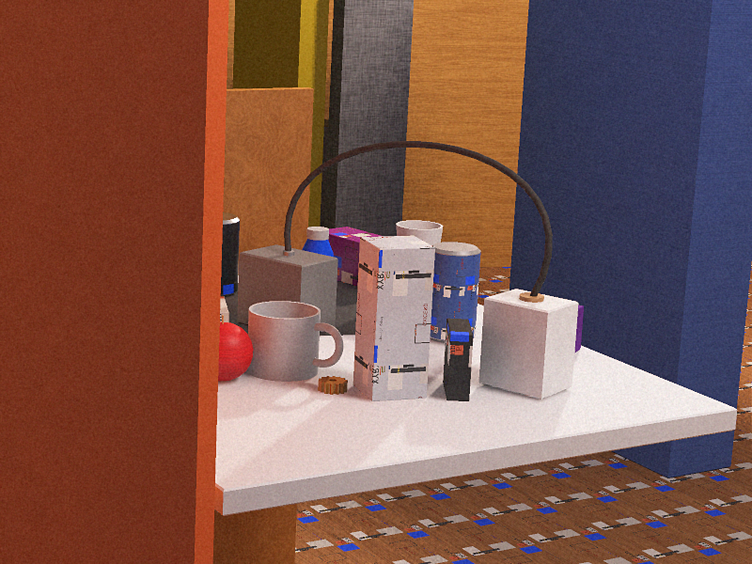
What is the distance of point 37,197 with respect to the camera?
6.319ft

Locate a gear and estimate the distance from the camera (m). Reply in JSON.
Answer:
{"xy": [332, 384], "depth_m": 1.969}

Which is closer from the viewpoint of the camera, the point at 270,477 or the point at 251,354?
the point at 270,477

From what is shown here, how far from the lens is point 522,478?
3.632 metres

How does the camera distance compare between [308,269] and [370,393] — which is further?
[308,269]

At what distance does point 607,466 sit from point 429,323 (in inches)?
73.63

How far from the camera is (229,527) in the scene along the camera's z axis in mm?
2915

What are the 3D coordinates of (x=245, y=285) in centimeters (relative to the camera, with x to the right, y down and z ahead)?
(-17.1, 0.4, 223.6)

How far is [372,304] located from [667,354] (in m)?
1.819

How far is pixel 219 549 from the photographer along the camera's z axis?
291.4 cm

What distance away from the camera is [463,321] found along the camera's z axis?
200.9 centimetres

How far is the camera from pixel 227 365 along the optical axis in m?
1.971

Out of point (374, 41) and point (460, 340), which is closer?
point (460, 340)

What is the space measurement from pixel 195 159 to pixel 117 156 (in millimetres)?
184

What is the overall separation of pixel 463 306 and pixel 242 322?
0.965 feet

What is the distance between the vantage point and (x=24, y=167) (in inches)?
76.85

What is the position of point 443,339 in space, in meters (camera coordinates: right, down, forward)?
(0.087, 0.075, 2.205)

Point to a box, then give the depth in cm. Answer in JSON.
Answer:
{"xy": [393, 318], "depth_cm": 193.7}

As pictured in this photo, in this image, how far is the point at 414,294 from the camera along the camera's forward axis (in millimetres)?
1940
